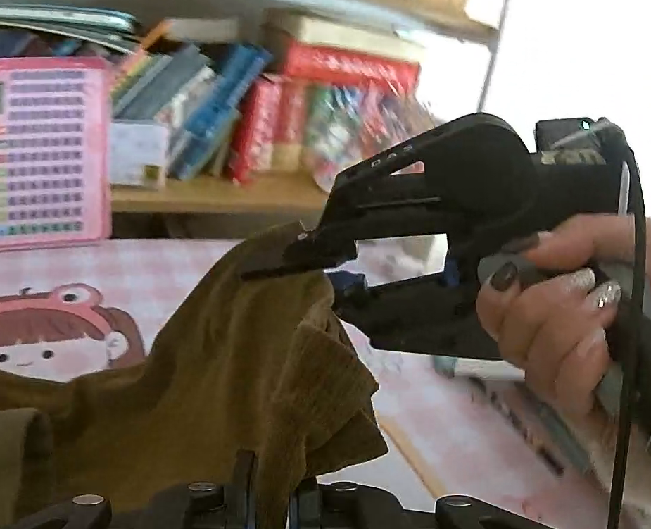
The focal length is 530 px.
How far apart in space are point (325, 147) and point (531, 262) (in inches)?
20.39

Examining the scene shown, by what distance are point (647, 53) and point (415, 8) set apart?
29.5cm

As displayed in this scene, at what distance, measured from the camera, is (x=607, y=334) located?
6.01 inches

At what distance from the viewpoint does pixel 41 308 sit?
418mm

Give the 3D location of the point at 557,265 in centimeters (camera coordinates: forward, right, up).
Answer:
(18.1, 8.5, 0.2)

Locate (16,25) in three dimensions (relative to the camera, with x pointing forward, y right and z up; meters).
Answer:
(0.448, -0.316, 0.267)

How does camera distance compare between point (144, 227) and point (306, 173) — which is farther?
point (306, 173)

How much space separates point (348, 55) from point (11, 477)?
25.24 inches

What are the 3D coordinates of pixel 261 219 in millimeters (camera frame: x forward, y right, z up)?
(694, -84, 60)

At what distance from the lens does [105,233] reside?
0.545 meters

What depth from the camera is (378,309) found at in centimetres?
25.0

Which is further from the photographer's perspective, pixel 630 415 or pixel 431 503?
pixel 431 503

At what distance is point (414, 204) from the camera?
22.5 centimetres

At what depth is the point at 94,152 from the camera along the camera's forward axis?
53.4 centimetres

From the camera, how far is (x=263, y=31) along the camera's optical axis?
2.300 ft

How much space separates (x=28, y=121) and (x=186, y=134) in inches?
8.02

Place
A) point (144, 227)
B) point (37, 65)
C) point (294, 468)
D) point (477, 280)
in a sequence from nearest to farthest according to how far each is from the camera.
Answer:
point (294, 468)
point (477, 280)
point (37, 65)
point (144, 227)

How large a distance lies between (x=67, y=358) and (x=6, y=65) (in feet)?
1.151

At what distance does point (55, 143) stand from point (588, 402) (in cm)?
55.0

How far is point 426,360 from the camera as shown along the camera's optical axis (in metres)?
0.486

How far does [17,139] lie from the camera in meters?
0.487

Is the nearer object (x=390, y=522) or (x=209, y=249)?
(x=390, y=522)

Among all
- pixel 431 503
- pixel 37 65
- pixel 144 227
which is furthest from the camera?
pixel 144 227
